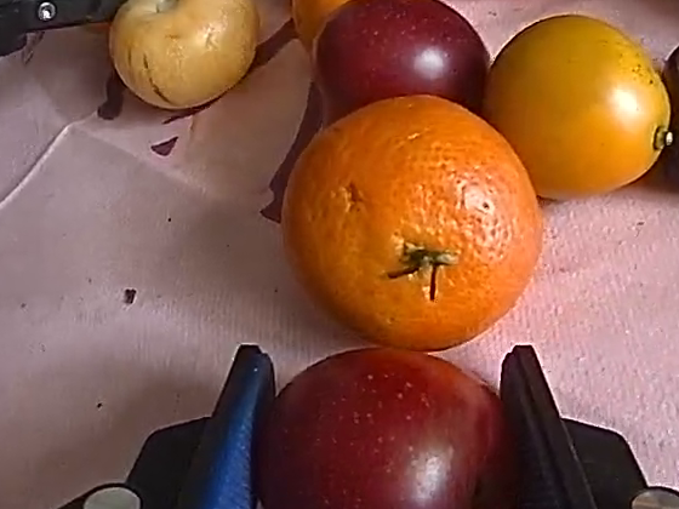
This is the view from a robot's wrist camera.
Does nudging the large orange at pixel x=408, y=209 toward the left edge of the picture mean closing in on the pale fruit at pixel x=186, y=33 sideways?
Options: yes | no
yes
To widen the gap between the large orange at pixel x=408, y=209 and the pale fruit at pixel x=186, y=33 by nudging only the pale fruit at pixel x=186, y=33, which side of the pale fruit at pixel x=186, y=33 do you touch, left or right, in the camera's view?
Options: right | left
right
